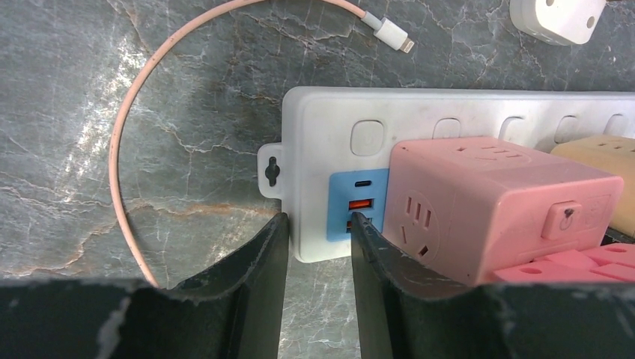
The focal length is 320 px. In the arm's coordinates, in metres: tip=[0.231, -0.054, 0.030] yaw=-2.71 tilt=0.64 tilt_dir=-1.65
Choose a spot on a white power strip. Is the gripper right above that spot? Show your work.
White power strip: pixel (342, 121)
Where the gripper would land: (318, 221)
Error right in the picture ~ 0.008 m
Error up in the picture ~ 0.046 m
Picture right, in the arm's axes = (cos(yaw), sin(yaw)) = (cos(-2.71), sin(-2.71)) = (-0.908, -0.418)
Picture up, in the arm's axes = (-sin(yaw), cos(yaw)) = (0.418, -0.908)
Move = error right * picture right + error up * picture up = 0.008 * (-0.908, -0.418) + 0.046 * (0.418, -0.908) = (0.012, -0.045) m
Target = tip + move = (0.231, -0.054) + (0.012, -0.045) = (0.243, -0.099) m
Length of the move = sqrt(0.012**2 + (-0.045)**2) = 0.047 m
Lined up (within 0.02 m)? 0.047 >= 0.02, so no
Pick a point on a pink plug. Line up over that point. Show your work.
Pink plug: pixel (496, 205)
Where the gripper would land: (318, 221)
Error right in the picture ~ 0.033 m
Error up in the picture ~ 0.029 m
Picture right, in the arm's axes = (cos(yaw), sin(yaw)) = (cos(-2.71), sin(-2.71)) = (-0.908, -0.418)
Picture up, in the arm's axes = (-sin(yaw), cos(yaw)) = (0.418, -0.908)
Move = error right * picture right + error up * picture up = 0.033 * (-0.908, -0.418) + 0.029 * (0.418, -0.908) = (-0.018, -0.040) m
Target = tip + move = (0.231, -0.054) + (-0.018, -0.040) = (0.213, -0.094) m
Length of the move = sqrt((-0.018)**2 + (-0.040)**2) = 0.044 m
Lined up already (within 0.02 m)? 0.044 >= 0.02, so no
